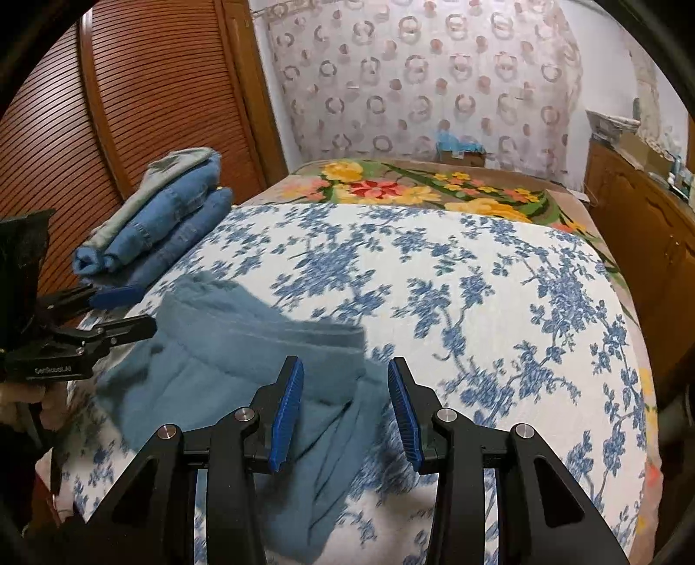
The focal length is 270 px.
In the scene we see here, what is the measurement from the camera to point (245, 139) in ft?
3.479

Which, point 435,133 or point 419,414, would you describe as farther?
point 435,133

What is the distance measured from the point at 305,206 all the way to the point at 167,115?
84.3cm

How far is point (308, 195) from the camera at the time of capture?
1.015 metres

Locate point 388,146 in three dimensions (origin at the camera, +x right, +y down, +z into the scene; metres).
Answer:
(0.329, -1.135, 1.761)

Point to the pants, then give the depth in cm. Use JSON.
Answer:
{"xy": [243, 361], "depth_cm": 17.5}

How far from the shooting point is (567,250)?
0.215 m

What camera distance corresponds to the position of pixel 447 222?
0.922 ft

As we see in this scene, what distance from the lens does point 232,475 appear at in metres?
0.054

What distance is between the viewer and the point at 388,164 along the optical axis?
46.40 inches

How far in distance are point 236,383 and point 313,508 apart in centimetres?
9.4

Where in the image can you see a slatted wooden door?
[130,109]

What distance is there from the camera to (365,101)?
1.568 m

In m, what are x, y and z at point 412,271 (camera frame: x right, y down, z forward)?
(0.060, -0.026, 0.235)

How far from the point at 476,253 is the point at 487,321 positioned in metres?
0.084

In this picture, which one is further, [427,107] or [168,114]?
[427,107]

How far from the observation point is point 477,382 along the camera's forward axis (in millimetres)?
154

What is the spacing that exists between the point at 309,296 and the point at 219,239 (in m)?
0.195

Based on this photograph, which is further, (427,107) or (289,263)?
(427,107)
